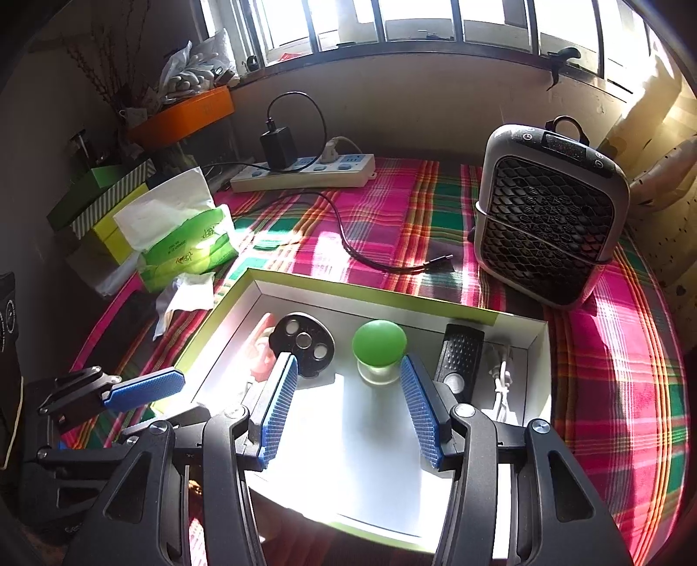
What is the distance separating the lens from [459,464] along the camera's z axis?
63mm

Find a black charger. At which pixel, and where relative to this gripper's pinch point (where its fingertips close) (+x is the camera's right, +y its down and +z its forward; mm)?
(278,149), offset (-110, -267, 249)

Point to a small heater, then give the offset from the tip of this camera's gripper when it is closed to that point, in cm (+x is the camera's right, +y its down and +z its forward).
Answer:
(549,213), offset (13.6, -8.9, 0.8)

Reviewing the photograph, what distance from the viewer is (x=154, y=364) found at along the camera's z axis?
21.4cm

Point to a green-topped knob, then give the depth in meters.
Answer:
(379, 348), 0.158 meters

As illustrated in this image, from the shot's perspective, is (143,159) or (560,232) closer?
(560,232)

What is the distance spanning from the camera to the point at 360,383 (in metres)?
0.175

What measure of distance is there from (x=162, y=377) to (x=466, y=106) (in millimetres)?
539

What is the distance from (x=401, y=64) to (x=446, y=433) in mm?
521

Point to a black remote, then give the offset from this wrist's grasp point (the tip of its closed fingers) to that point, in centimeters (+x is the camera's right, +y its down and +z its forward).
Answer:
(460, 362), offset (6.9, 0.6, 2.1)

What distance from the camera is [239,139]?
55.5 centimetres

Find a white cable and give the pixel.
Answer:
(501, 383)

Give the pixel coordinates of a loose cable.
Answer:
(390, 268)

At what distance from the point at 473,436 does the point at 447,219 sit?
267mm

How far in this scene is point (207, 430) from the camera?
0.066 m

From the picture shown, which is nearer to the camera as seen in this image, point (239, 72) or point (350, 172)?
point (350, 172)

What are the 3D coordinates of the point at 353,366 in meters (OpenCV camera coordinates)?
(0.005, 0.053, 0.185)

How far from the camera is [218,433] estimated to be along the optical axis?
0.214 feet

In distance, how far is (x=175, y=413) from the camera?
0.347 feet

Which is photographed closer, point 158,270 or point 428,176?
point 158,270

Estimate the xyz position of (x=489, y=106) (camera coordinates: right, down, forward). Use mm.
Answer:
(246, -319, 328)

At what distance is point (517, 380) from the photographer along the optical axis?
0.151m

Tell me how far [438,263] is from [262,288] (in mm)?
163
